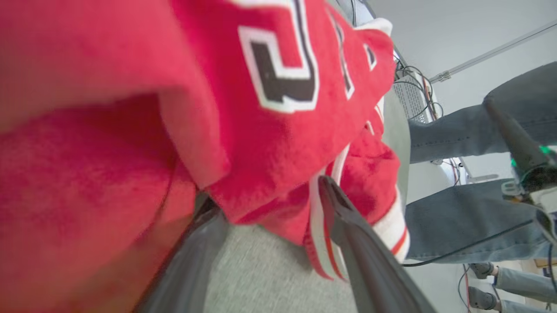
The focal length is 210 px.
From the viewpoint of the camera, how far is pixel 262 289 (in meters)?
0.123

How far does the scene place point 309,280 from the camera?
0.147 metres

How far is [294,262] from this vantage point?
0.142 metres

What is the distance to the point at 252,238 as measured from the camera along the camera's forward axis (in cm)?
12.6

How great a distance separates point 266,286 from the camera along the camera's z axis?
0.126 m

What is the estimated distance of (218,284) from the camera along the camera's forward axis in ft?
0.354
